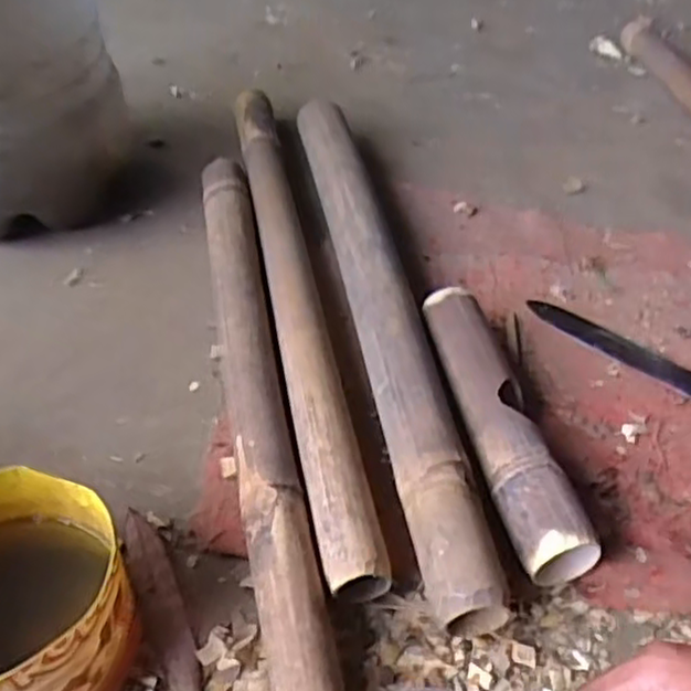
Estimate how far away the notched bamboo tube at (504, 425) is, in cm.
64.4
